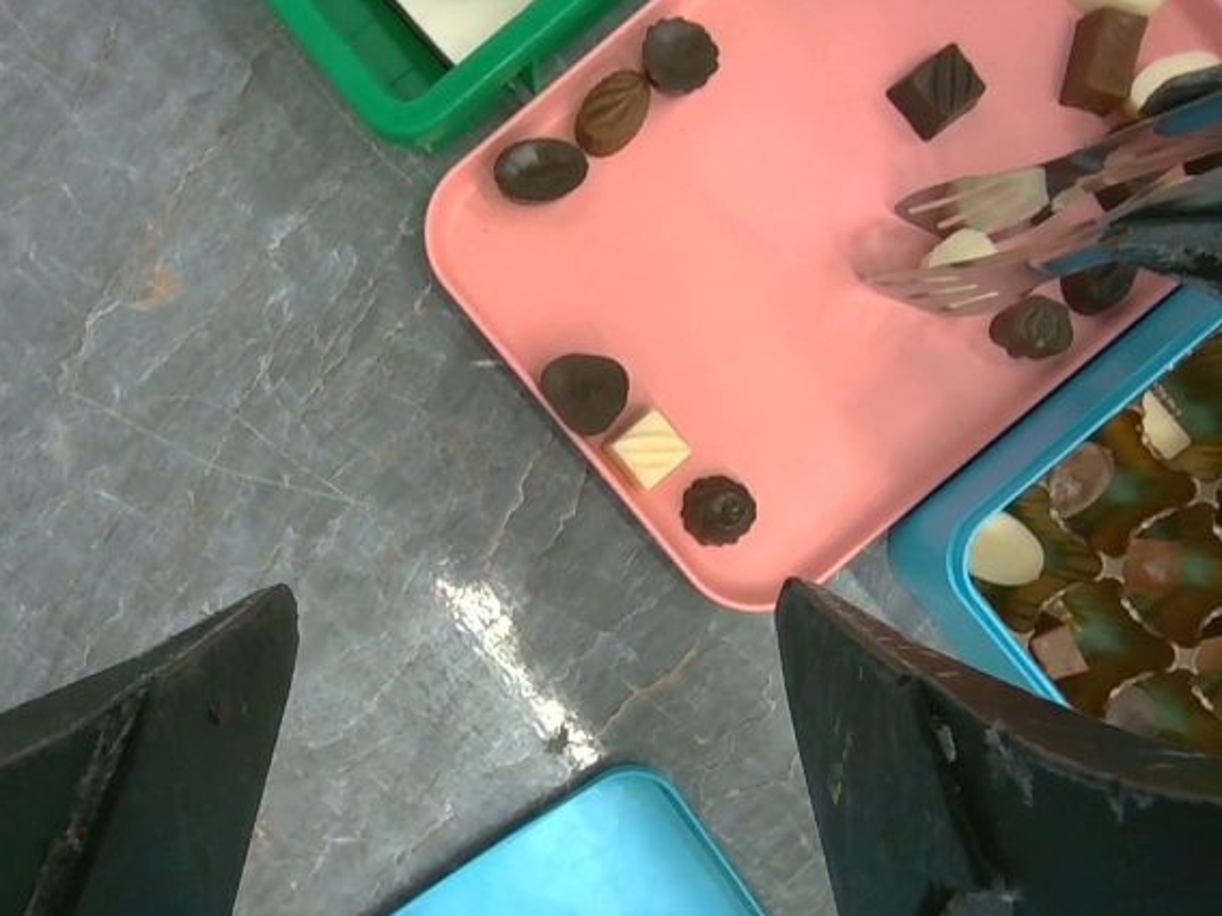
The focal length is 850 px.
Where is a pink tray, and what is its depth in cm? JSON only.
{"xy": [697, 266], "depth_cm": 34.3}
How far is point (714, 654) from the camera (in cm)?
35.1
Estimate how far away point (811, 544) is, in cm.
34.6
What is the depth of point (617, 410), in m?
0.33
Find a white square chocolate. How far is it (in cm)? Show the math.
Position in the image: (649, 449)
Edges: (625, 469), (673, 429)
Apparent size = sqrt((673 - 625)^2 + (469 - 429)^2) = 62 px
True size ≈ 2.4 cm
Depth = focal length * true size / apparent size = 850 * 2.4 / 62 = 32.9 cm
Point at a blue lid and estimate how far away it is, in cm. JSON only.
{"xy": [606, 908], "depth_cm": 35.2}
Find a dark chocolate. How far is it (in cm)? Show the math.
Position in the image: (942, 89)
Edges: (918, 65), (956, 117)
Apparent size = sqrt((956 - 918)^2 + (117 - 65)^2) = 64 px
True size ≈ 2.5 cm
Depth = focal length * true size / apparent size = 850 * 2.5 / 64 = 33.2 cm
